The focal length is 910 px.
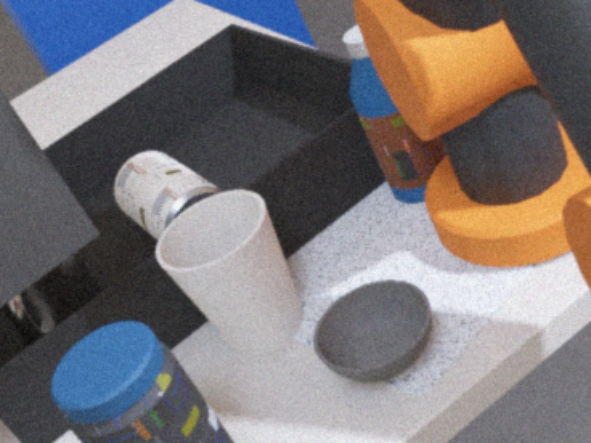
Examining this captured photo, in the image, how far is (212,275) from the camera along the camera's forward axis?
0.600m

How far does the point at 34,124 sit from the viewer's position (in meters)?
1.190

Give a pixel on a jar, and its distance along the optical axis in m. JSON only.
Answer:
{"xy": [156, 437], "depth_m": 0.483}

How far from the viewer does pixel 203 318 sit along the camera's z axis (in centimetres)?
71.2

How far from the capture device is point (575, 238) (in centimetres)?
46.1

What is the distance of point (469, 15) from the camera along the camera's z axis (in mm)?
523

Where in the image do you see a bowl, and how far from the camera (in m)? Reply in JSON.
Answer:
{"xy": [374, 331], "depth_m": 0.623}

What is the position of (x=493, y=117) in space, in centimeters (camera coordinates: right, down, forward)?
(12.7, -6.6, 57.8)

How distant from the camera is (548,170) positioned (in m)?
0.610

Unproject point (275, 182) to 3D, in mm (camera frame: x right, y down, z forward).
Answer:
(-15, -31, 706)

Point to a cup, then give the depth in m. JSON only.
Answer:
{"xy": [238, 280], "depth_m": 0.607}

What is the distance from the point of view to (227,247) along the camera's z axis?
2.223 ft

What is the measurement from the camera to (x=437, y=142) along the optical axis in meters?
0.704
